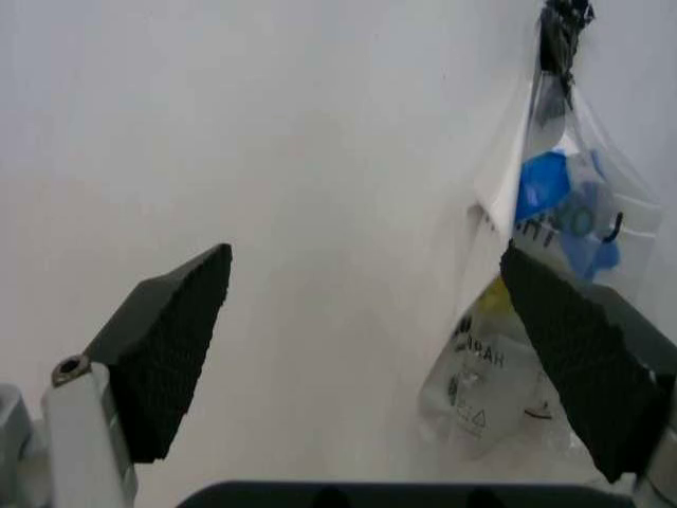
The picture puts the spot at pixel (516, 159) at a depth of 383 mm.
The distance between the lens and the spot at pixel (637, 33) is 422 mm.
distance from the spot at pixel (508, 106) to the spot at pixel (516, 159) is roughly 75 mm
The spot at pixel (46, 325) lies at roughly 452 mm from the camera.
The distance of the spot at pixel (408, 206) from the spot at pixel (341, 447) is about 283 mm.
The spot at pixel (390, 88) has a depth from the camera of 418 mm.
The picture puts the spot at pixel (508, 106) at a depth of 428 mm.
Seen from the camera, the spot at pixel (408, 206) lies at a depth of 447 mm.
